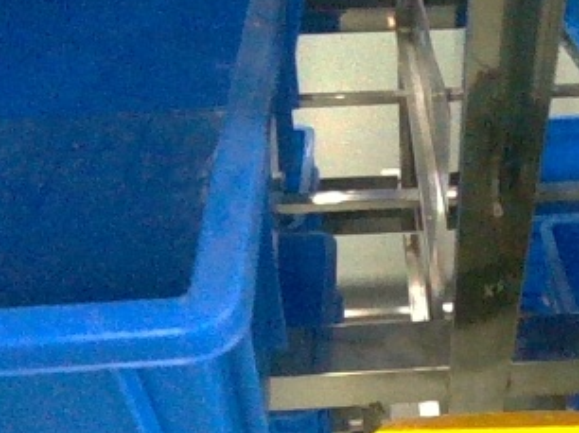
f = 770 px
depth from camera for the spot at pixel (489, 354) About 41.1 cm from the camera.
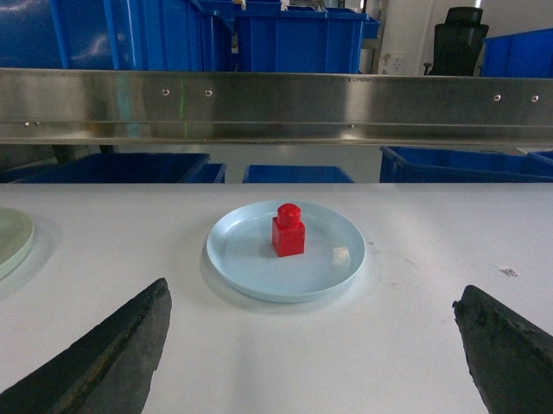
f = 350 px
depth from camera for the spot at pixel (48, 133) About 48.9 cm from the camera.
